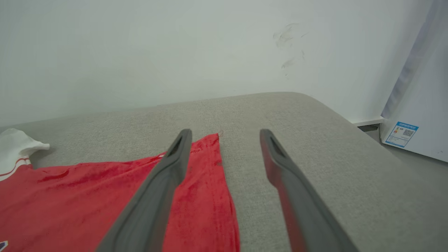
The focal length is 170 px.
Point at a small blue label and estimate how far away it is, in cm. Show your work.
Position in the image: (401, 133)
Opposite edges: (393, 145), (408, 124)
Apparent size = sqrt((408 - 393)^2 + (145 - 124)^2) = 26 px
True size ≈ 10.5 cm
Distance = focal length * true size / apparent size = 170 * 10.5 / 26 = 68.7 cm
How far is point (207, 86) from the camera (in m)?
0.596
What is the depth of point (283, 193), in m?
0.074
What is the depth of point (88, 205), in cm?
18.2
